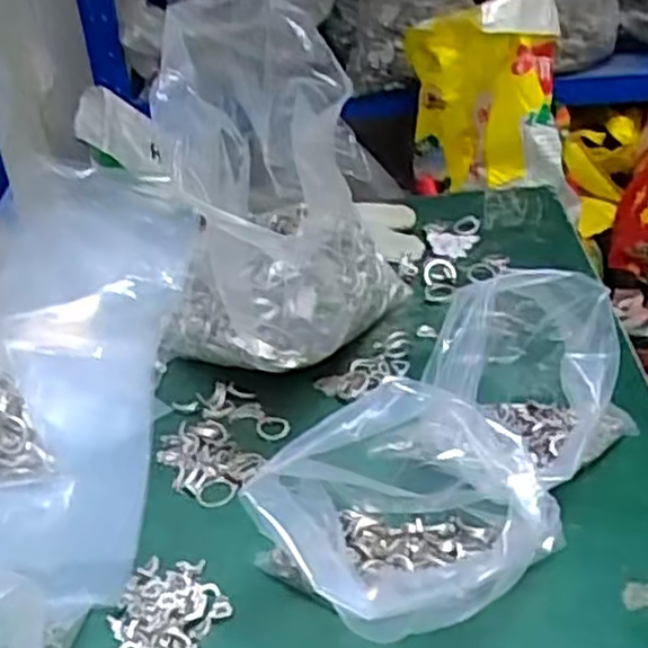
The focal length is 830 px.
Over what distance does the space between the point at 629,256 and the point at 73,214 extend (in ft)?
4.292

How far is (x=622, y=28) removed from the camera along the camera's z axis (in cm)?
183.3

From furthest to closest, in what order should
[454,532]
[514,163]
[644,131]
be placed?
[644,131] > [514,163] > [454,532]

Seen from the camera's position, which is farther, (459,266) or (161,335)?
(459,266)

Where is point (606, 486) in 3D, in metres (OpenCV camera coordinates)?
(0.142, 0.081, 0.420)

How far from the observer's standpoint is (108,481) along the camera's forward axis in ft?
1.520

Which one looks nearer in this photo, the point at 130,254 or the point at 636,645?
the point at 636,645

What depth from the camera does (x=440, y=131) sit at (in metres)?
1.660

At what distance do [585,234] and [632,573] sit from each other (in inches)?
60.05

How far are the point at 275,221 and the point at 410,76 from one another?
1.407 metres

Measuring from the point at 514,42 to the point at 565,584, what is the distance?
1.346 m

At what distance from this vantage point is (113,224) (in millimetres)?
640

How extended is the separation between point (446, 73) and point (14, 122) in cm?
113.0

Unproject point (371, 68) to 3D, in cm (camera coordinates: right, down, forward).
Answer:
(10.4, -56.3, 182.4)

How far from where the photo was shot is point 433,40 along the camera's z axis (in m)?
1.585

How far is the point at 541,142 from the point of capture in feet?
5.179

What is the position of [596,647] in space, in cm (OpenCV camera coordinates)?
(11.4, 13.5, 35.0)

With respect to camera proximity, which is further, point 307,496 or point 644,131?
point 644,131

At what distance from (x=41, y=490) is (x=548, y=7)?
1496mm

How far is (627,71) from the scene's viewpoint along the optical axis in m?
1.774

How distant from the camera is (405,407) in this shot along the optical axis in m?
0.326

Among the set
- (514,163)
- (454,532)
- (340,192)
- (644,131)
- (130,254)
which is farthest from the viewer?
(644,131)

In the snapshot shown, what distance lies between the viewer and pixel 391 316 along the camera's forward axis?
1.940ft
